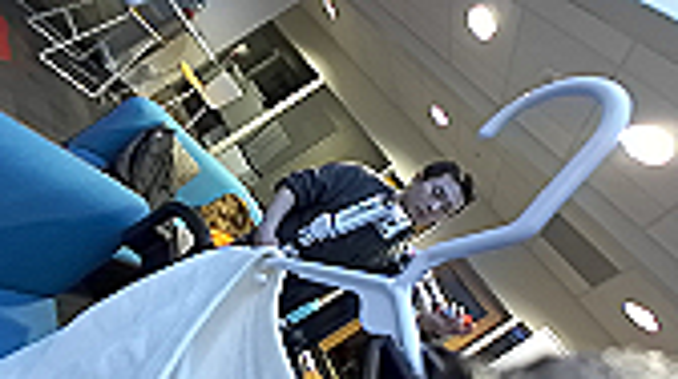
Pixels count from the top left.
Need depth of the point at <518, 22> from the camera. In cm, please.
~230.3 cm
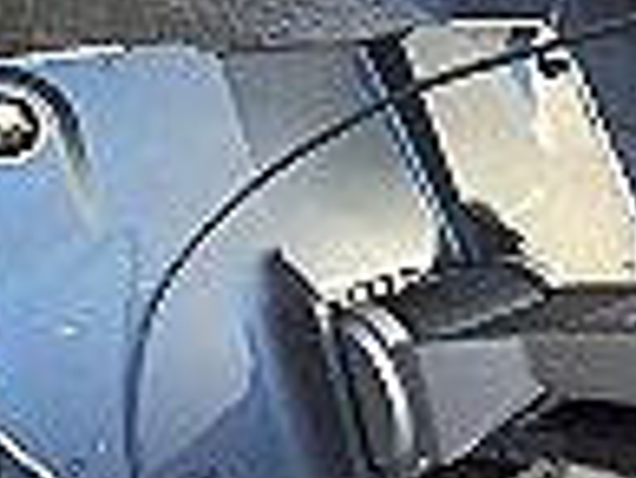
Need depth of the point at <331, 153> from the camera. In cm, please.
~55.2 cm
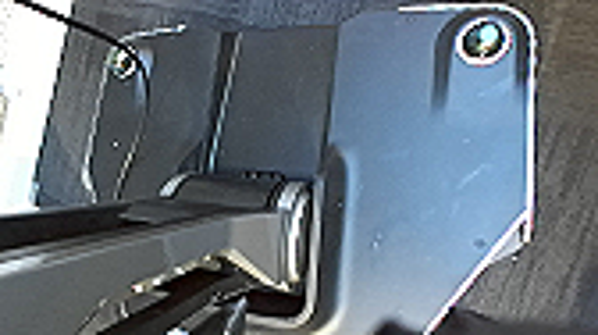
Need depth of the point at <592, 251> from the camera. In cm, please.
~56.6 cm
